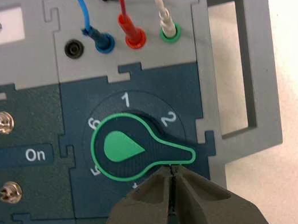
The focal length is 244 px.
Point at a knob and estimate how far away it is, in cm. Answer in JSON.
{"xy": [124, 149], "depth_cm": 14.4}
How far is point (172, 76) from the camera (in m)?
0.16
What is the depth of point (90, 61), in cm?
16.9
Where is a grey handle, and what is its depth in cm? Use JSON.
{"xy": [258, 79], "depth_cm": 15.0}
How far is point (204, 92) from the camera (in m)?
0.16
